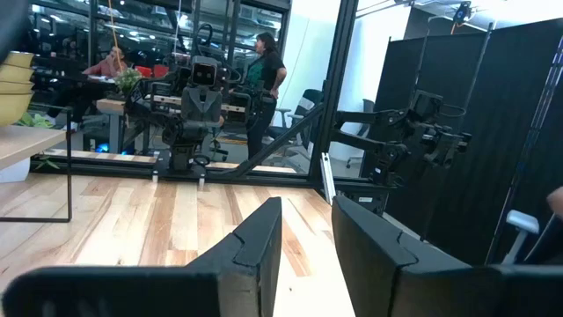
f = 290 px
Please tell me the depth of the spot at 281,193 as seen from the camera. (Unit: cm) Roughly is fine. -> 76 cm
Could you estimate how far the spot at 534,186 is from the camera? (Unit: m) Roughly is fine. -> 1.74 m
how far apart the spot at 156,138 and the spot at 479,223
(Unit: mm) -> 2274 mm
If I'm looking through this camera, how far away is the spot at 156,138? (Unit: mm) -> 700 mm
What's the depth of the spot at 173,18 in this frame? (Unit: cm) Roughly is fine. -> 289 cm
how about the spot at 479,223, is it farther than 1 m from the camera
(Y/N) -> Y
